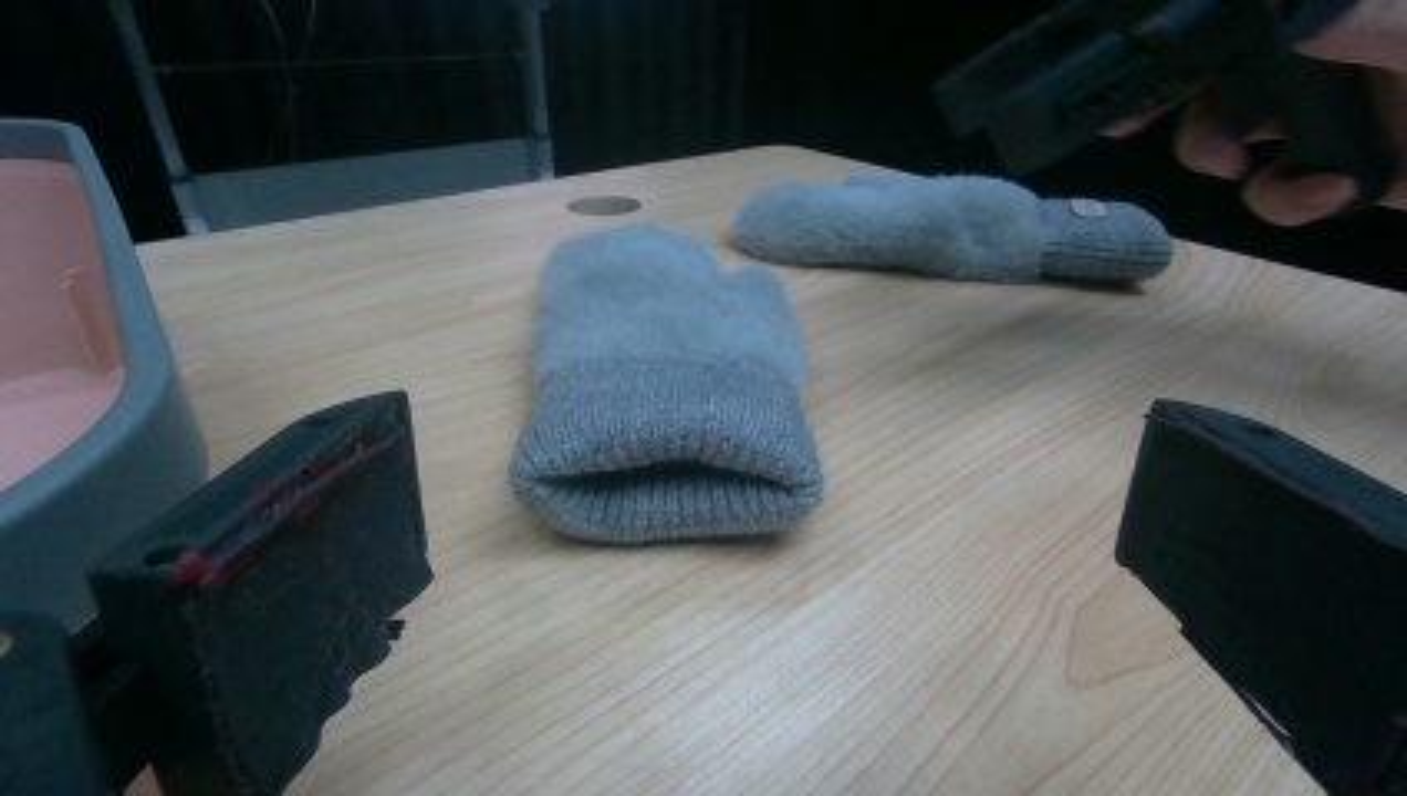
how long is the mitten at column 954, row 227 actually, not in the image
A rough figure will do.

219 millimetres

